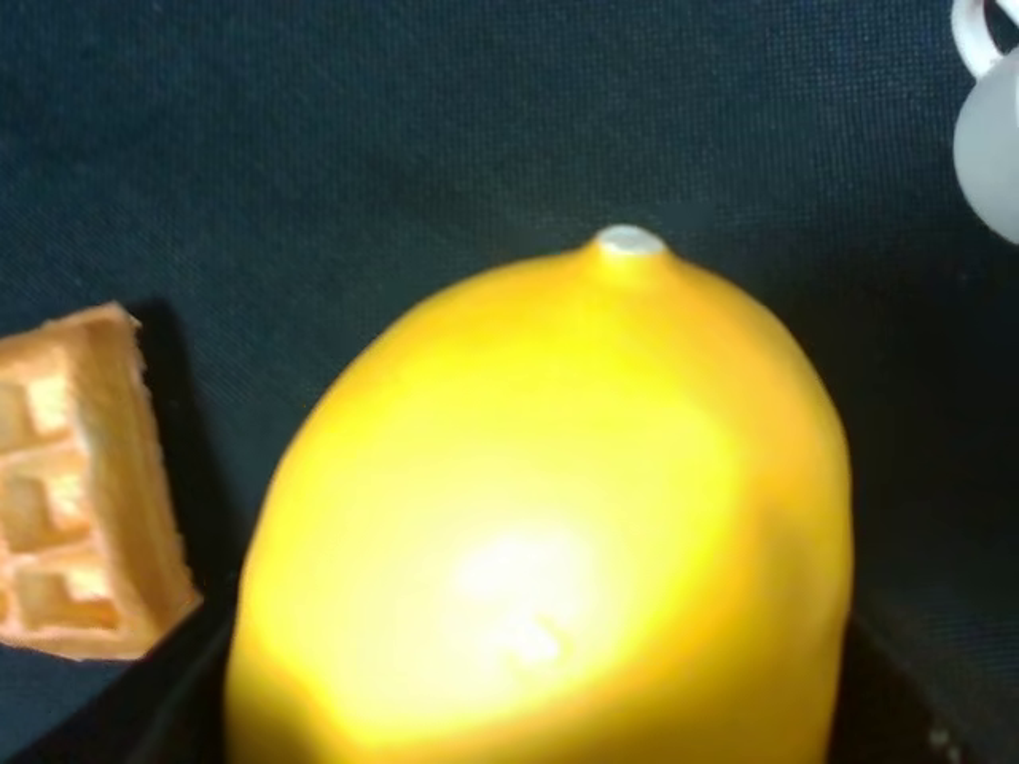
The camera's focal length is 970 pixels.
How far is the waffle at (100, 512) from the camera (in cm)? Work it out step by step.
Actual size ≈ 7.7 cm
Endpoints: (100, 307), (100, 658)
Size in pixels = 658 − 307 = 351 px
Depth = focal length × actual size / size in pixels = 970 × 7.7 / 351 = 21.3 cm
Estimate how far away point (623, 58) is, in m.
0.26
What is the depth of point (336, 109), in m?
0.25
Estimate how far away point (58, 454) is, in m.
0.21
